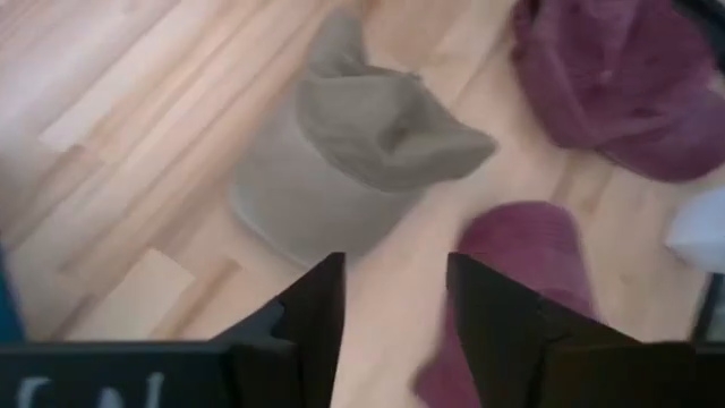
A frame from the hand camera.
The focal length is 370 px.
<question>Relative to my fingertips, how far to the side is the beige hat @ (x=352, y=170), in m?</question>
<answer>Around 0.020 meters left.</answer>
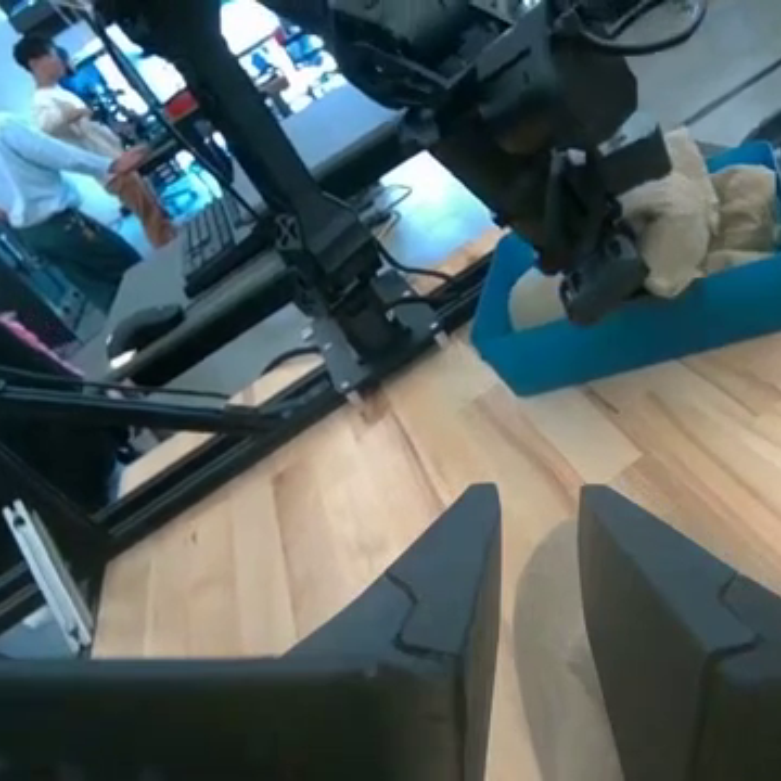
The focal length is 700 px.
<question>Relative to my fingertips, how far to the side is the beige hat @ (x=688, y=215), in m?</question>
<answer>Around 0.128 meters right.</answer>
